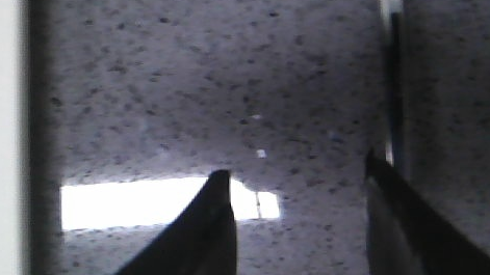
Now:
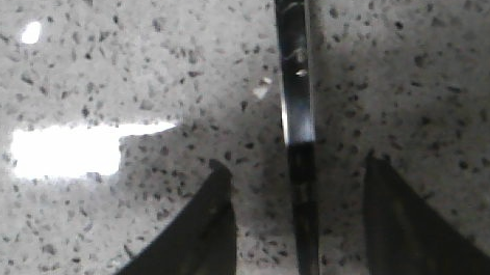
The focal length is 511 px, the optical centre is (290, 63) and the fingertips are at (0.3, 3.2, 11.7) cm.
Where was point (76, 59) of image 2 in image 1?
[242, 63]
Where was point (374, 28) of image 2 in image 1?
[444, 41]
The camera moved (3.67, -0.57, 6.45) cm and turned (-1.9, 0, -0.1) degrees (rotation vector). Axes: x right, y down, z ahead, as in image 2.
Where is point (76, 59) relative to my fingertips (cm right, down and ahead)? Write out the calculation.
In image 1: (242, 63)
Lens distortion: small
With the camera's turn undone = (242, 63) rotated by (1.9, 0, 0.1) degrees = (242, 46)
Shift in x = 242 − 76 = 166 px
Pixels from centre = 242 − 290 = -48 px
Depth = (focal length × move right − pixels from centre × move ahead) ÷ shift = (511 × 3.67 − (-48) × 6.45) ÷ 166 = (1875.37 − (-309.6)) ÷ 166 = 2184.97 ÷ 166 = 13.2 cm
Right of the camera = (x − centre x) × depth ÷ focal length = (76 − 290) × 13.2 ÷ 511 = -5.5 cm
Down from the camera = (y − centre y) × depth ÷ focal length = (59 − 63) × 13.2 ÷ 511 = -0.1 cm
From the fingertips = (right, down, depth) − fingertips = (-5.5, -0.1, 13.2) − (0.3, 3.2, 11.7) = (-5.8, -3.3, 1.5) cm
Between the fingers? no
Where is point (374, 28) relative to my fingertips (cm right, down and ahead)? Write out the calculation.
In image 1: (444, 41)
Lens distortion: small
With the camera's turn undone = (444, 41) rotated by (1.9, 0, 0.1) degrees = (444, 24)
Shift in x = 444 − 374 = 70 px
Pixels from centre = 444 − 290 = 154 px
Depth = (focal length × move right − pixels from centre × move ahead) ÷ shift = (511 × 3.67 − 154 × 6.45) ÷ 70 = (1875.37 − 993.3) ÷ 70 = 882.07 ÷ 70 = 12.6 cm
Right of the camera = (x − centre x) × depth ÷ focal length = (374 − 290) × 12.6 ÷ 511 = 2.1 cm
Down from the camera = (y − centre y) × depth ÷ focal length = (28 − 63) × 12.6 ÷ 511 = -0.9 cm
From the fingertips = (right, down, depth) − fingertips = (2.1, -0.9, 12.6) − (0.3, 3.2, 11.7) = (1.8, -4.1, 0.9) cm
Between the fingers? no
